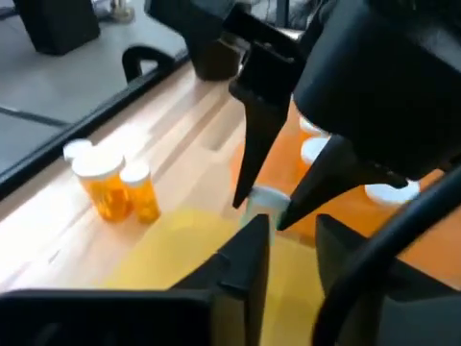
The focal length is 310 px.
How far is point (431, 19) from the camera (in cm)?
8.3
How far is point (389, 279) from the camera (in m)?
0.063
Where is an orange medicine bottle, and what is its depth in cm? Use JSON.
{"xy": [135, 174], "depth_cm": 28.8}
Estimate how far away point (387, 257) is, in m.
0.066
